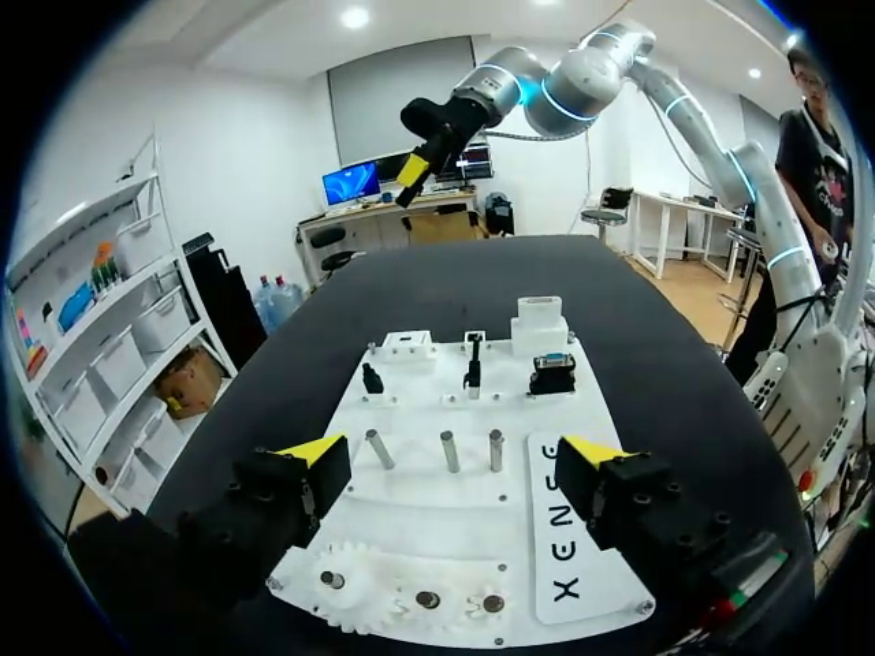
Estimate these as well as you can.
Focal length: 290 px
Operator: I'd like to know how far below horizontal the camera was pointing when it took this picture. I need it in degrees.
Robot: 30
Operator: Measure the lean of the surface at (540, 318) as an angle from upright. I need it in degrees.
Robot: 8
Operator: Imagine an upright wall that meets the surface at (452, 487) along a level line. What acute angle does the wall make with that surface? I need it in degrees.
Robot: 87
